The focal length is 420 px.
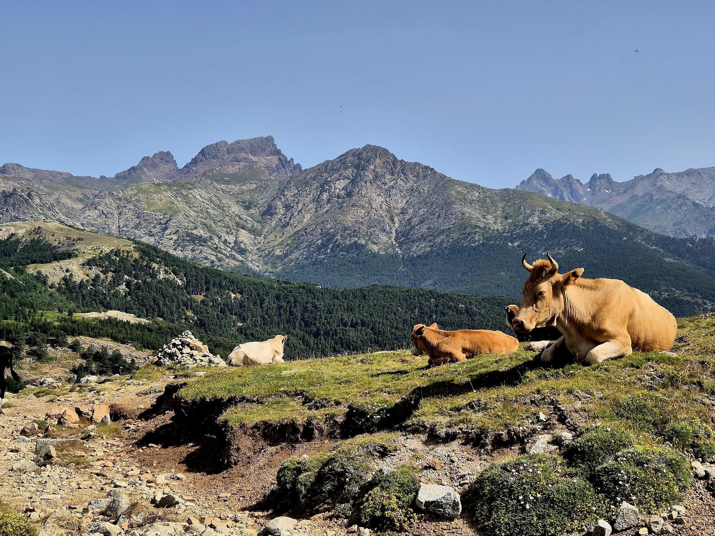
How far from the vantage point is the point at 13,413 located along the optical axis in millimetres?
20953

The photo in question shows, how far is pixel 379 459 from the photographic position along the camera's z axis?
10977mm

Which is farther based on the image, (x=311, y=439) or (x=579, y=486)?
(x=311, y=439)

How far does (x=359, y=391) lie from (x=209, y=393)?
23.8 ft

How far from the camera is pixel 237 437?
15227 mm

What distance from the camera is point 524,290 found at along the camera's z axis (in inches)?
496

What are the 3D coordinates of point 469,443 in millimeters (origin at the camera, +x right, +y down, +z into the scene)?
(2805, 4409, 10648)

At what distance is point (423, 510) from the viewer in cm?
894

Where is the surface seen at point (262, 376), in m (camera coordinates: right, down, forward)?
(-4.64, 5.31, 20.73)

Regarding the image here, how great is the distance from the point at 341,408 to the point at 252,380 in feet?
23.0

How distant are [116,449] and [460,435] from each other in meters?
14.5

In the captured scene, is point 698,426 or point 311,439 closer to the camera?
point 698,426

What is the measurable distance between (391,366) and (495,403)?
10670mm

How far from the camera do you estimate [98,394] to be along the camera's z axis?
84.8 feet

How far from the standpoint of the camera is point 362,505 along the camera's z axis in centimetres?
964

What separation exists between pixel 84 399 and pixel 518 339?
25474mm

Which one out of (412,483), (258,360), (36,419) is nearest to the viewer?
(412,483)

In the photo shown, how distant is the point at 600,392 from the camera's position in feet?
35.0

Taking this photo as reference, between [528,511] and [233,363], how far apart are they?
23.9 metres

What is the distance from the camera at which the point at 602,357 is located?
12.0 meters

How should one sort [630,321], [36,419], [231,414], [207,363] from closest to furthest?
1. [630,321]
2. [231,414]
3. [36,419]
4. [207,363]

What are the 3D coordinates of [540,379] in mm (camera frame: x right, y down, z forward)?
(5383, 3281, 12453)

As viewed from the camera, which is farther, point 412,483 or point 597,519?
point 412,483
